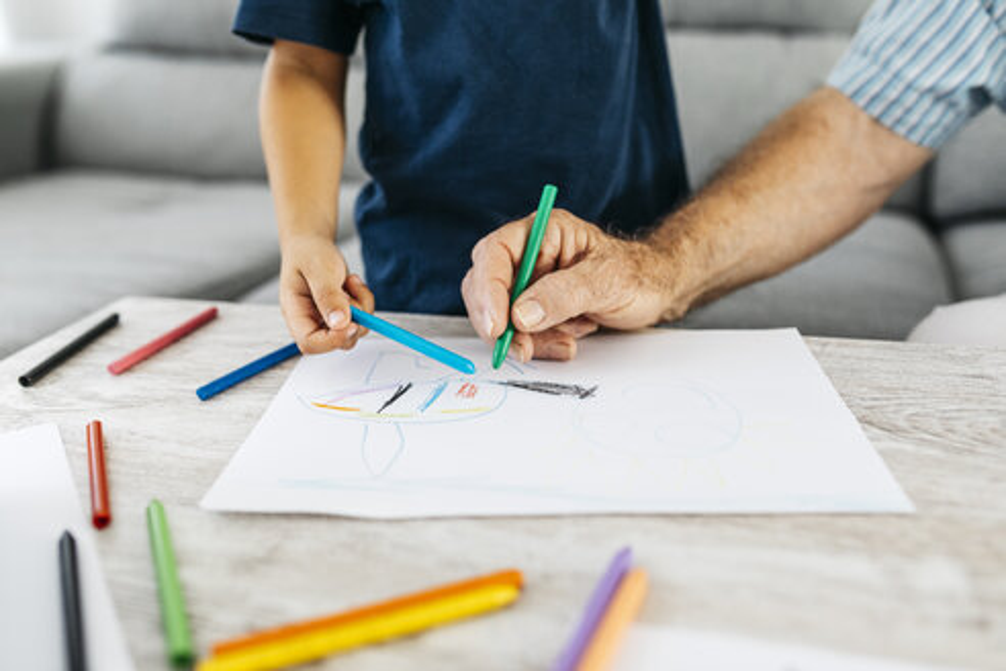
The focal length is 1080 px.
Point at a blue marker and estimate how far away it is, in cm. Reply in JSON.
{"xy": [412, 340], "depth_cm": 59.4}
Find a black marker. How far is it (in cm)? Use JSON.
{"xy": [68, 350], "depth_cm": 63.9}
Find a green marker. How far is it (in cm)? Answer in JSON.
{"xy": [526, 266], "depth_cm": 60.7}
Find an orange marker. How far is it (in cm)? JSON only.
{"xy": [364, 612], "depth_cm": 42.6}
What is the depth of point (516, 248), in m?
0.618
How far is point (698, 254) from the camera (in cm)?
73.8
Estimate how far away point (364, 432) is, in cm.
54.2
